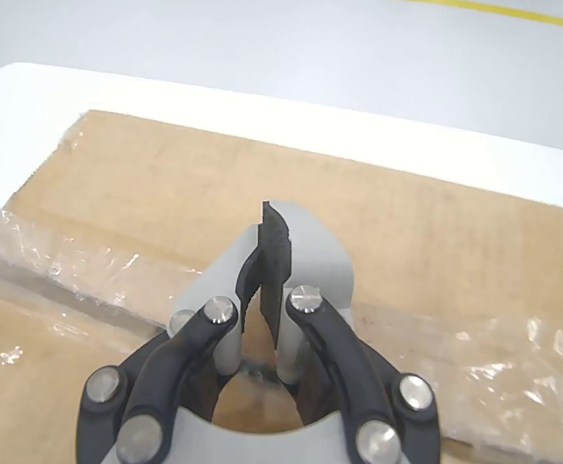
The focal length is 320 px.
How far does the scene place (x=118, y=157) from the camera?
186mm

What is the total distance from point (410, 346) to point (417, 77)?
154.7 cm

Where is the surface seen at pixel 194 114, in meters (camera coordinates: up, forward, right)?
(0.168, 0.439, -0.127)

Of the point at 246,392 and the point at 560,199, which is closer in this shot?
the point at 246,392

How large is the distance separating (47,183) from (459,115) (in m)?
1.451

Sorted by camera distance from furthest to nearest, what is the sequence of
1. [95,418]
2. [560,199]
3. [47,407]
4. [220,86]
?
[220,86] → [560,199] → [47,407] → [95,418]

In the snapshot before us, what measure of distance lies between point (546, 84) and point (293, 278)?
1843mm

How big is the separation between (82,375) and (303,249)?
0.103 meters

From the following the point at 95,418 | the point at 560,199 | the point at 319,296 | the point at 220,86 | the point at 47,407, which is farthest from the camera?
the point at 220,86

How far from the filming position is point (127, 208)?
165mm

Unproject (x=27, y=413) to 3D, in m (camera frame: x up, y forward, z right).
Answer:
(-0.072, 0.116, -0.100)

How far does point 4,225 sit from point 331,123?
36.3 cm

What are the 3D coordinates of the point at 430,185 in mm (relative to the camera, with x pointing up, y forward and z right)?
(25, 171, 79)

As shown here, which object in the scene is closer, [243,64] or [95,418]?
[95,418]

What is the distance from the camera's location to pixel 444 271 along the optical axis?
0.471 feet

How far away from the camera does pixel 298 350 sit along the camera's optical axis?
0.088 metres

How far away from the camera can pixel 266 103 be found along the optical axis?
44.2cm

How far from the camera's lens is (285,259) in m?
0.100

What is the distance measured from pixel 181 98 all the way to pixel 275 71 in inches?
43.36

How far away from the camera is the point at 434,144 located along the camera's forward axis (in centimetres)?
39.3

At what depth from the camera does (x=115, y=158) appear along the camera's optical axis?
0.609 feet

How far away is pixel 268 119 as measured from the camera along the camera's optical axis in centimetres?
42.7
